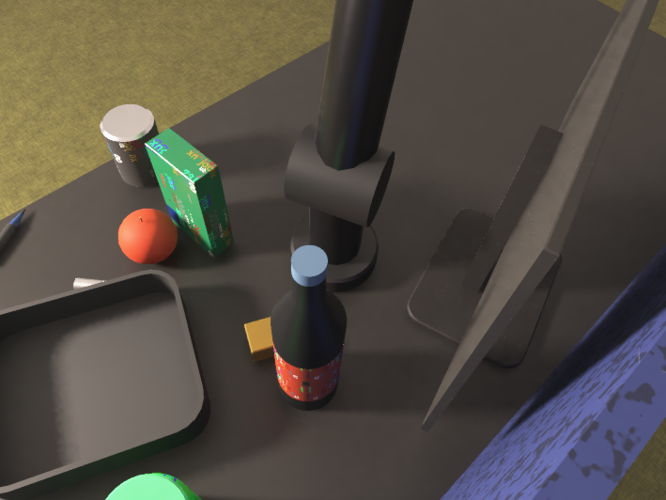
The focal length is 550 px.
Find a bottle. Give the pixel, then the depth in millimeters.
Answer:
(308,334), 508 millimeters

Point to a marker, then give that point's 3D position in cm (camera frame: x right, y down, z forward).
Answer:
(1,241), at (-46.7, -1.3, 77.9)

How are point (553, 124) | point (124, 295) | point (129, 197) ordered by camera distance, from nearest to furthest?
point (124, 295) → point (129, 197) → point (553, 124)

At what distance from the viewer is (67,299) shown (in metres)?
0.70

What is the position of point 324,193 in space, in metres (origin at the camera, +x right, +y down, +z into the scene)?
(-0.009, -0.064, 0.612)

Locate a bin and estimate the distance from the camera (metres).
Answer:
[82,385], 0.686 metres

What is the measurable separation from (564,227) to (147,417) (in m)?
0.57

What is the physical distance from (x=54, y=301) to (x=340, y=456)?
403 millimetres

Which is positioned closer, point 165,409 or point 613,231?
point 165,409

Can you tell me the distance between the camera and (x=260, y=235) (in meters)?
0.82

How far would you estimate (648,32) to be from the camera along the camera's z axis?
1.12 metres

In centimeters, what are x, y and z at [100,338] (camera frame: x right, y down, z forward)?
(-30.1, 11.5, 71.9)

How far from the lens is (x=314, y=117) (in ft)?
3.12

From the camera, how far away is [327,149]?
0.59 meters

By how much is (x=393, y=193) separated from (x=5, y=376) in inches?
23.15

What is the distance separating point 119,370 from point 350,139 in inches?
16.23

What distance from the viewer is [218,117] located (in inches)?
37.00

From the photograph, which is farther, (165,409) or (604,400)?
(165,409)

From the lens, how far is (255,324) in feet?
2.31

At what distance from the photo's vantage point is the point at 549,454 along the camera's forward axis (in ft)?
0.83

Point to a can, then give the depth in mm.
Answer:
(130, 142), 766 mm
